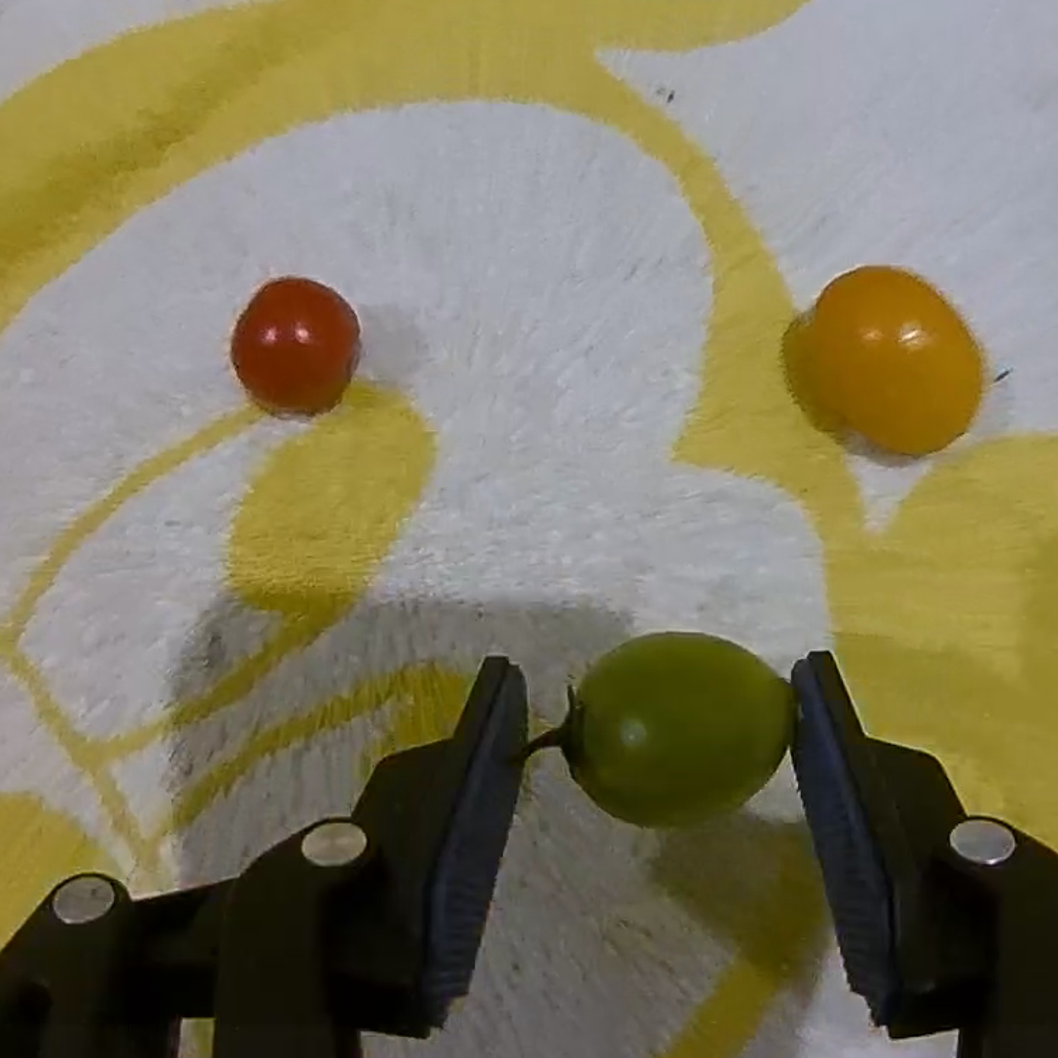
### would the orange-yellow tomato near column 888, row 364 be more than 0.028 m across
Yes

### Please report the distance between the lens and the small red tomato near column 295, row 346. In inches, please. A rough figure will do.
~7 in

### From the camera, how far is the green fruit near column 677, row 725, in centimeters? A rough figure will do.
~11 cm

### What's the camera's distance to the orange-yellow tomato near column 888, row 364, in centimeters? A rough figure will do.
~17 cm

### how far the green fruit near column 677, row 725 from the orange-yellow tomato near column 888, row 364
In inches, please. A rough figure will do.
~4 in

